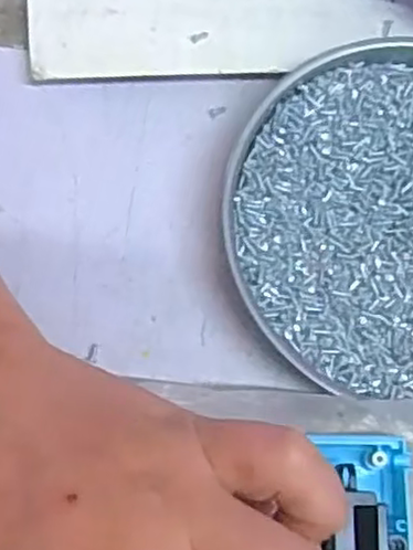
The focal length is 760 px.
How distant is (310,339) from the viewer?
0.262m

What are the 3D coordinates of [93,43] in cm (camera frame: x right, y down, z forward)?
(-4.2, -8.7, 29.5)

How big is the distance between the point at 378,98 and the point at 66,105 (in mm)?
117

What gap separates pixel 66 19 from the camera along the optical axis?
0.296m

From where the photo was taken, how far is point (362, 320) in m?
0.266

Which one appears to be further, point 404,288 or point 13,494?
point 404,288

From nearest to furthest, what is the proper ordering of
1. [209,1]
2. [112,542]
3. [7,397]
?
[112,542] → [7,397] → [209,1]

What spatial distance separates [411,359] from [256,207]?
77 mm

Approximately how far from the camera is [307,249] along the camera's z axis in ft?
0.903

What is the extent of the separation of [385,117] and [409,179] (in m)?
0.025

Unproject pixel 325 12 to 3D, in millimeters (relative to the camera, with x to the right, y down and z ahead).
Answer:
(47, -103, 305)

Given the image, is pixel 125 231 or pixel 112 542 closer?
pixel 112 542

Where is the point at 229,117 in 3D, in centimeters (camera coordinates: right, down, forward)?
(0.9, -6.1, 30.0)

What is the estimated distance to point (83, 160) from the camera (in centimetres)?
29.2

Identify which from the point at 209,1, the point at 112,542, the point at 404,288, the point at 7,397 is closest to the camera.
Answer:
the point at 112,542

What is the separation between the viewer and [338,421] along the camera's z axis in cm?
23.2

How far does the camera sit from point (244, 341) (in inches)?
10.79

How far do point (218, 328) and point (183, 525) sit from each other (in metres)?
0.116

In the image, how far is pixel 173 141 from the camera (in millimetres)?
296

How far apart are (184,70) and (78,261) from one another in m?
0.084

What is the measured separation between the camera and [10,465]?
0.171 m

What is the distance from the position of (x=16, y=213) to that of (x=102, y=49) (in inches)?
2.78
